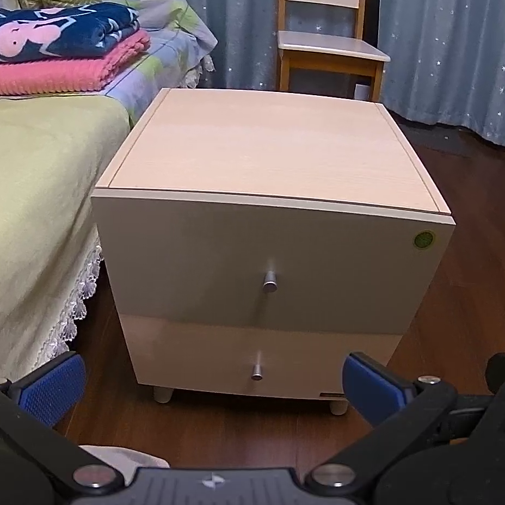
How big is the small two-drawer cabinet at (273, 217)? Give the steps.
Actual span ≈ 52.2 cm
Opposite edges: (262, 397), (281, 93)
Span in pixels = √((281 - 262)² + (397 - 93)²) = 305 px
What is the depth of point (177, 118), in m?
0.593
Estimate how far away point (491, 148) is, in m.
1.730
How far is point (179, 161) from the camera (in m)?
0.495
